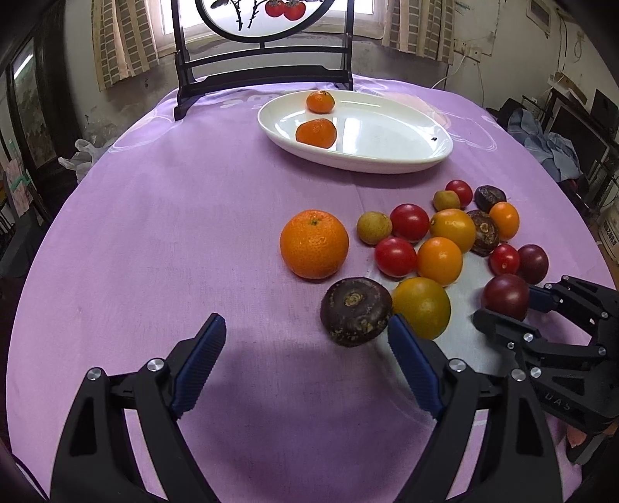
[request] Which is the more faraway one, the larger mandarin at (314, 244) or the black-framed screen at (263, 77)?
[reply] The black-framed screen, it's more distant.
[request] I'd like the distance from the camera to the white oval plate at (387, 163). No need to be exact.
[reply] Estimated at 19 centimeters.
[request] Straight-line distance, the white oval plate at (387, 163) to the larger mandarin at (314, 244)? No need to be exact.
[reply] Roughly 11 centimeters.
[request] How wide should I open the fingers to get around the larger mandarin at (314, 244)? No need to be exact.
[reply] Roughly 4 centimeters.
